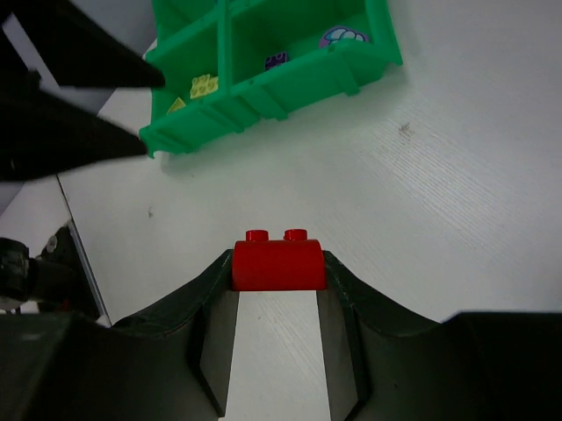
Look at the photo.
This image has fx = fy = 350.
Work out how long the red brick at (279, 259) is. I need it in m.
It measures roughly 0.03m.
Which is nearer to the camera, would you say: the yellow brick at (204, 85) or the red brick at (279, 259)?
It looks like the red brick is nearer.
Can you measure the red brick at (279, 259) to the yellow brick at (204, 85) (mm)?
I get 417mm.
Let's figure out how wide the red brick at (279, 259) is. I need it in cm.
Looks like 2cm.
